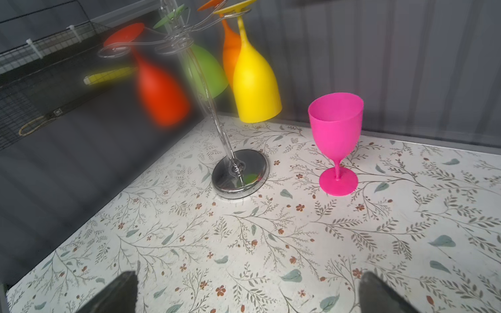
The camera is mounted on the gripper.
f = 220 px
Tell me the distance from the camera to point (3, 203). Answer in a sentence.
It's about 507mm away.
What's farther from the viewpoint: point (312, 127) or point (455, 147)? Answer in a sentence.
Point (455, 147) is deeper.
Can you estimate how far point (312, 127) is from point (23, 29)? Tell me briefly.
About 640mm apart.
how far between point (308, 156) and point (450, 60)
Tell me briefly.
About 305mm, straight-line.
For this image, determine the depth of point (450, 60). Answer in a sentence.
I'd estimate 402mm.
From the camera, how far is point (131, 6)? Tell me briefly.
Depth: 616mm.
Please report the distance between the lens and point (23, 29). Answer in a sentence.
I'd estimate 478mm.
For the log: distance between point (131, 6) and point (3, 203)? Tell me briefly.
About 555mm, straight-line.
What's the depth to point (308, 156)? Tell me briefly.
546mm from the camera.
